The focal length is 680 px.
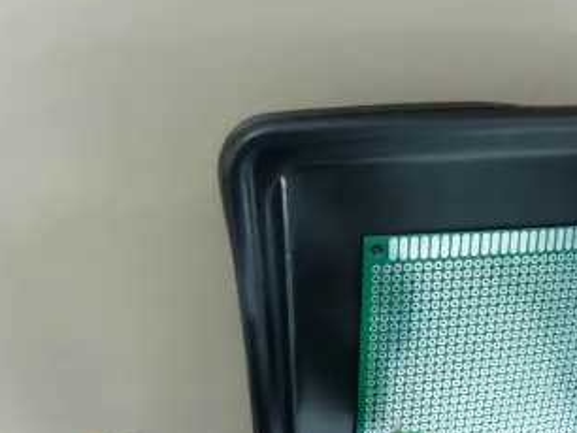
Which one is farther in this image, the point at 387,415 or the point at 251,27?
the point at 387,415

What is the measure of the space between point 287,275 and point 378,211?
0.082ft

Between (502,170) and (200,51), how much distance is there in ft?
0.24

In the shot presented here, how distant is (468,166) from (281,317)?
0.05 metres

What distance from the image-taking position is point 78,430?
160 mm

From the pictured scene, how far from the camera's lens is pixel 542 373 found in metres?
0.17

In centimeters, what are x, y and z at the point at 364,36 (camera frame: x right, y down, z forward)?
(1.6, -3.8, 14.0)

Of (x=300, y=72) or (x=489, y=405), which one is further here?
(x=489, y=405)

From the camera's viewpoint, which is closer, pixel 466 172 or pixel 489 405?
pixel 466 172

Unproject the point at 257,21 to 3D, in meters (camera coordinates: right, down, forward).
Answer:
(-0.006, -0.040, 0.136)

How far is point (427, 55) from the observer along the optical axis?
14.2 centimetres

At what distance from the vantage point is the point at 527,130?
0.389 ft

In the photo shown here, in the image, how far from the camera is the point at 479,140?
11.9 cm

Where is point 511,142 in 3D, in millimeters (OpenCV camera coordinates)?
(41, -14, 120)

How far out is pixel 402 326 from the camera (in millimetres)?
161

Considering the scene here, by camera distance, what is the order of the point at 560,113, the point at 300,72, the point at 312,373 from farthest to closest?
1. the point at 312,373
2. the point at 300,72
3. the point at 560,113

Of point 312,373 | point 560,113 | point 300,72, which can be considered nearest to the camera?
point 560,113

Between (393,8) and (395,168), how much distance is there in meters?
0.04

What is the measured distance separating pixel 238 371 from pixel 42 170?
6.6 cm

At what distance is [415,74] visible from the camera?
0.14 meters

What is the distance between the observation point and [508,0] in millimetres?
141

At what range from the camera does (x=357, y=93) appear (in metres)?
0.14

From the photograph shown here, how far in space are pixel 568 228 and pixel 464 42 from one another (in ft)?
0.18
